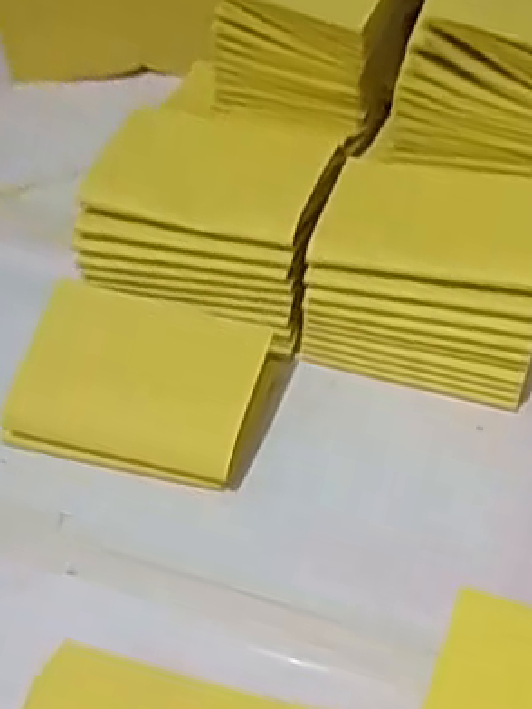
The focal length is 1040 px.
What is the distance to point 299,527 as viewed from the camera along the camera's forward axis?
0.703 meters

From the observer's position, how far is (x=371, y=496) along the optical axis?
28.14 inches

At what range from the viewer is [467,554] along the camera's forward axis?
0.677m

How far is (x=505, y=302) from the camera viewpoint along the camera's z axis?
69.4 cm

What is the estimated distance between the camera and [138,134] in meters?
0.783

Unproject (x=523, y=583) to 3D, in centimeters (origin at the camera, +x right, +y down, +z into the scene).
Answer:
(16.1, 14.2, 63.4)

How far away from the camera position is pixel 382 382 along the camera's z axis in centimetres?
75.8

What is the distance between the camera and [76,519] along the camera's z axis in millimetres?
689

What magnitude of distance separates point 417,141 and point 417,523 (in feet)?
0.941

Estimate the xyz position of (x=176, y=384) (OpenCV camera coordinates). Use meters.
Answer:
(-0.059, 0.020, 0.705)

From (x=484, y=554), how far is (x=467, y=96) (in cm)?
32.0

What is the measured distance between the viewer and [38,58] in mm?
1043

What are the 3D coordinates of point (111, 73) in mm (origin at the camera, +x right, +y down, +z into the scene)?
(-149, -274, 1039)

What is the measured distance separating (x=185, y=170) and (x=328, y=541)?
0.299 metres

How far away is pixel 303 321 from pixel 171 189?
14.5 centimetres

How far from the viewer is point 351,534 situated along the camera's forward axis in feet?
2.303
